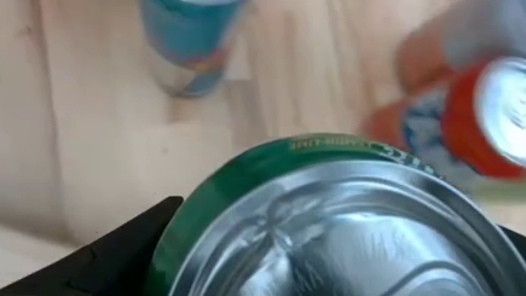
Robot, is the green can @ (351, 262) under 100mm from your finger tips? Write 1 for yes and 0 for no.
1
